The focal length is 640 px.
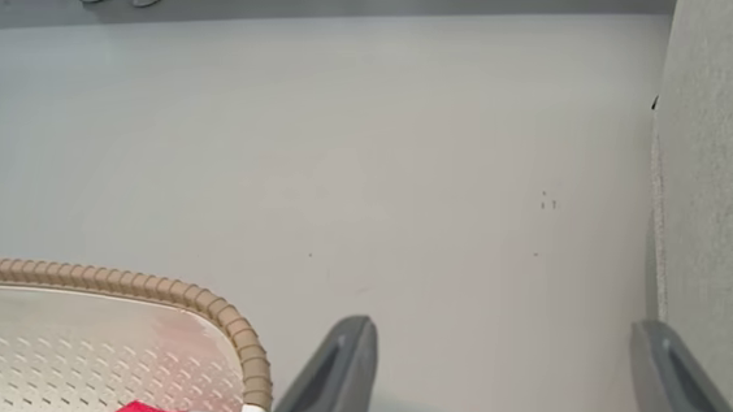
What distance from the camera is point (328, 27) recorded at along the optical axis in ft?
2.305

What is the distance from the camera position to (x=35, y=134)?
673mm

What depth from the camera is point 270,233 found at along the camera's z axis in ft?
1.723

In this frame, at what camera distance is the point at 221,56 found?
2.308ft

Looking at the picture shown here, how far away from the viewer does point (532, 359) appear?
40.0 centimetres

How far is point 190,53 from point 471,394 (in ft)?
1.599

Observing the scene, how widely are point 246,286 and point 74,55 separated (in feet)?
1.313

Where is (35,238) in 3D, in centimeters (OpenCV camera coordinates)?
(-27.0, 3.0, 57.6)

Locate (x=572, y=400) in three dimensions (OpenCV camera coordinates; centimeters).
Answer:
(12.7, 12.2, 37.5)

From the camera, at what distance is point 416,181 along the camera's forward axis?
1.747 ft

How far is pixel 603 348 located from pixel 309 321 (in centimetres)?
20.5

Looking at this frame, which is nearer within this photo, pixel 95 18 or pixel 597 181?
pixel 597 181

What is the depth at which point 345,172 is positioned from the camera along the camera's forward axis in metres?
0.556

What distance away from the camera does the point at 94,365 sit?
374 mm

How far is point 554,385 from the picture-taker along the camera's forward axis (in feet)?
1.260

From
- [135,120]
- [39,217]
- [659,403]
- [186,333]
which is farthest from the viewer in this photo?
[135,120]

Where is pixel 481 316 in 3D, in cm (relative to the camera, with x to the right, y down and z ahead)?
(7.9, 7.6, 43.2)

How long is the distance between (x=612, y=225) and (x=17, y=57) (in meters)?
0.658

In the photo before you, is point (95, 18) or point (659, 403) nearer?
point (659, 403)

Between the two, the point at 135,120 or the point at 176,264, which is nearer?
the point at 176,264

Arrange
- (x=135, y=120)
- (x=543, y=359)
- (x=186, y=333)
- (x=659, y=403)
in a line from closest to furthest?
(x=659, y=403) → (x=186, y=333) → (x=543, y=359) → (x=135, y=120)

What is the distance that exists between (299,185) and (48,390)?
0.239 m

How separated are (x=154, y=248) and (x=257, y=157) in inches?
4.58
